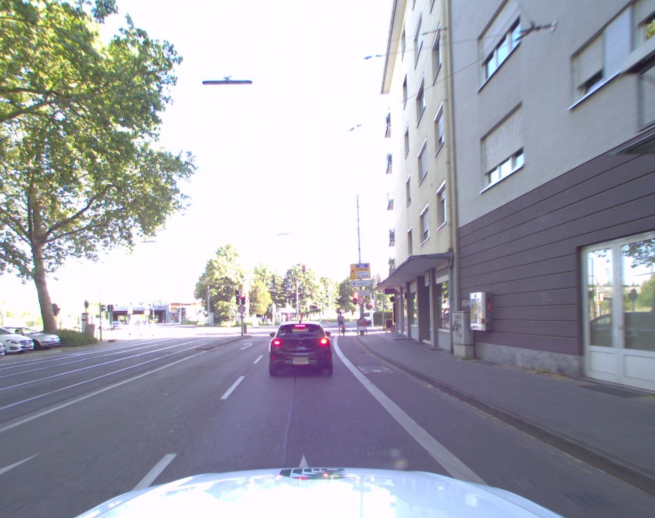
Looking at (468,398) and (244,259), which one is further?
(244,259)

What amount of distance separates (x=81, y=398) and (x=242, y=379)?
359 centimetres

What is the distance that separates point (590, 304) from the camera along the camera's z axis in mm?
7572

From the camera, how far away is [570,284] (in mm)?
7892

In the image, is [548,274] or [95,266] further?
[95,266]

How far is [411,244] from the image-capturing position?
22.7 m

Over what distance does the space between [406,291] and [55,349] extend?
861 inches

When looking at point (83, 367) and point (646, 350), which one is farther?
point (83, 367)

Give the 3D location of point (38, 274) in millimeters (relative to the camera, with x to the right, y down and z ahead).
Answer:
(-19447, 1084, 25758)

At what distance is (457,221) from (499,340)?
167 inches

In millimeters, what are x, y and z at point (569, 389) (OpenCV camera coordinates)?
(4083, 2207, 6719)

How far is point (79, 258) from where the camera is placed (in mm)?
31903

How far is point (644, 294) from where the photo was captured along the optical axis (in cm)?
650

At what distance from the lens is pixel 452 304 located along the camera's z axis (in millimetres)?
13235

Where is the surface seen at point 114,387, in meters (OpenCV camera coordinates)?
(-4.91, 2.90, 8.54)

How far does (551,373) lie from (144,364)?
12052 millimetres

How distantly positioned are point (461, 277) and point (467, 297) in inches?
28.1

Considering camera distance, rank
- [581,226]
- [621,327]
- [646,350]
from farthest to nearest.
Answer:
[581,226], [621,327], [646,350]

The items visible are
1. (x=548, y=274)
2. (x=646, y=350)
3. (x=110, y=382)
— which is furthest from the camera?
(x=110, y=382)

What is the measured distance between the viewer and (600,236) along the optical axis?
7233 millimetres

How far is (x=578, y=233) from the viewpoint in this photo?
25.4 feet

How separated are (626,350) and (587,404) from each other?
164 centimetres

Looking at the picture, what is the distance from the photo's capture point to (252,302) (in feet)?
247
